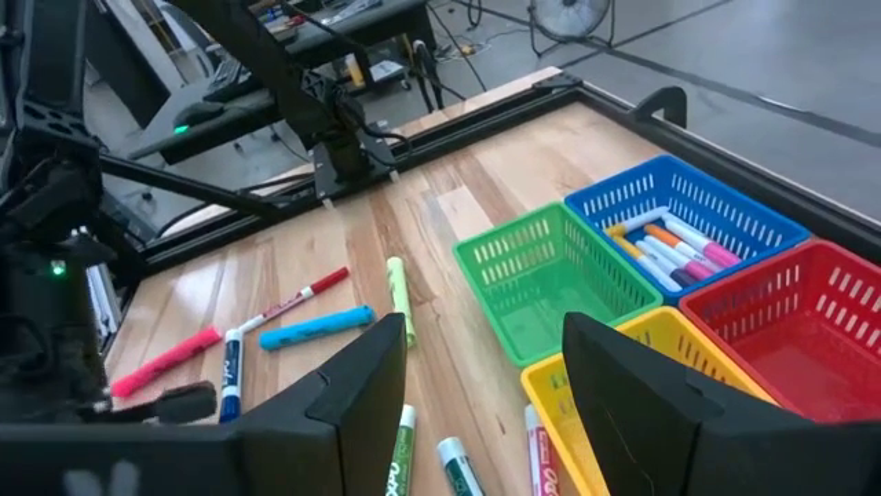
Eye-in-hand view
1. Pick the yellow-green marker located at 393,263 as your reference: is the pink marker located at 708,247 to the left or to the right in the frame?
right
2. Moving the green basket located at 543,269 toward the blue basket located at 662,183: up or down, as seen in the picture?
up
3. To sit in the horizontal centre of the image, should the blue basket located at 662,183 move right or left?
left
